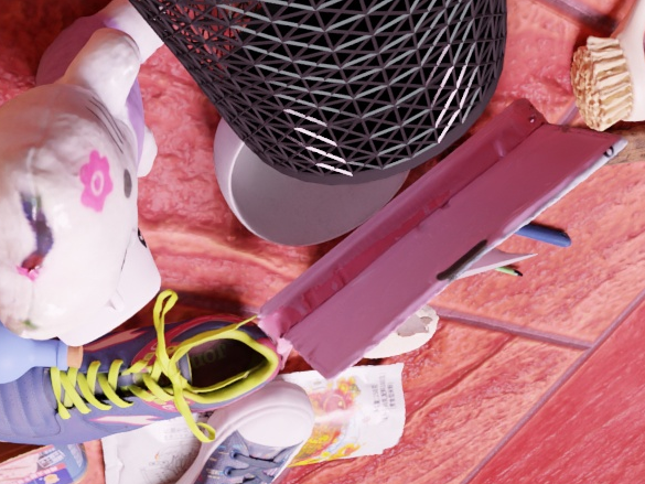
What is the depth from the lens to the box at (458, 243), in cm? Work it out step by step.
Edges: (316, 371), (612, 134)
True span across the line of sight ≈ 24.8 cm
Apparent span = √((612 - 316)² + (371 - 134)²) = 379 px
Focal length ≈ 1010 px
Depth = focal length · true span / apparent span = 1010 · 24.8 / 379 = 66.1 cm
